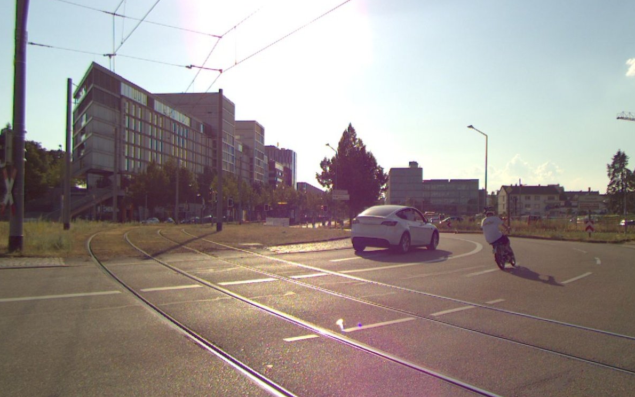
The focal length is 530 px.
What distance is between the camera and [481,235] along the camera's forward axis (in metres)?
13.6

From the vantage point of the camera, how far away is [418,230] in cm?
1910

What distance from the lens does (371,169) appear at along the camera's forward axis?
7918 cm

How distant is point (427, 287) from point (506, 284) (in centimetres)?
180

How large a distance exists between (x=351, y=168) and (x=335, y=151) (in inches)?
165

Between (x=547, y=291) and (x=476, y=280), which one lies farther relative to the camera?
(x=476, y=280)

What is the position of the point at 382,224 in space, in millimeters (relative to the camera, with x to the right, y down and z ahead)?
(2099, 815, 16925)

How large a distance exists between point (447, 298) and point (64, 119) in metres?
28.8

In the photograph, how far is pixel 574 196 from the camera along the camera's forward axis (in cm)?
3680

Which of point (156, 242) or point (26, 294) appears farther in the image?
point (156, 242)

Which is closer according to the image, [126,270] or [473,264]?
[126,270]

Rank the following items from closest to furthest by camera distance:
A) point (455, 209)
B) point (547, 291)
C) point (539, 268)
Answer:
point (547, 291)
point (539, 268)
point (455, 209)

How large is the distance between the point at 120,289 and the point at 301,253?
7518mm

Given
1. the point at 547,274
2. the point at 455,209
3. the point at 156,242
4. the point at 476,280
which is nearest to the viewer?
the point at 476,280

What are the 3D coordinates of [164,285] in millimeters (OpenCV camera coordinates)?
(-2692, 1479, 9319)

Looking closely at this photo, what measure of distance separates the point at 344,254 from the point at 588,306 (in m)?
8.16

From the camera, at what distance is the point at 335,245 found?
1919 centimetres

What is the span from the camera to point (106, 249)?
50.9ft

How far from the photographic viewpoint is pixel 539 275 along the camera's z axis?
464 inches

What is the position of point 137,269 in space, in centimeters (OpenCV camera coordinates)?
(-392, 148, 1154)

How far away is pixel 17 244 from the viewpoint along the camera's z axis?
46.6 feet

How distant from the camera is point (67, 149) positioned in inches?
1226

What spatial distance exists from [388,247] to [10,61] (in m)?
12.1
